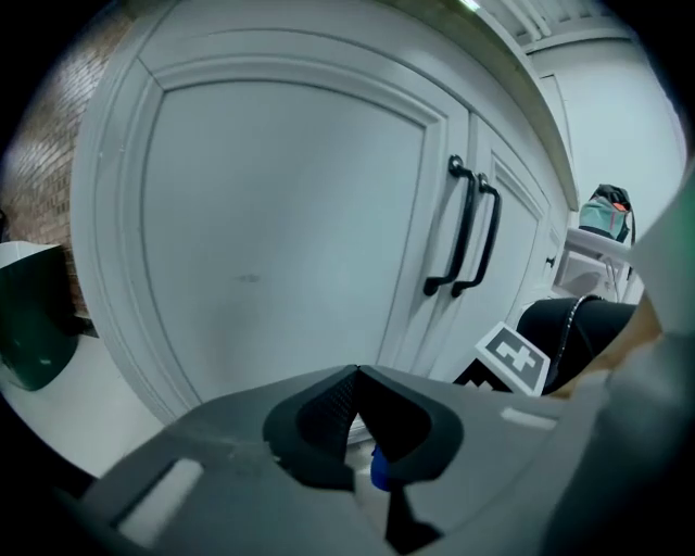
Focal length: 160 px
pixel (x=397, y=355)/pixel (x=416, y=175) farther from lens ... Pixel (x=397, y=355)
3D dist the panelled cabinet door @ (x=283, y=239) to pixel (x=397, y=355) ... 154 mm
spatial distance pixel (x=416, y=175) to pixel (x=310, y=184) ... 78 mm
true distance pixel (x=412, y=191) to pixel (x=431, y=241) ... 43 mm
est. distance pixel (x=214, y=312) to pixel (x=439, y=313) ... 197 mm
depth of the panelled cabinet door @ (x=283, y=239) ... 95 mm
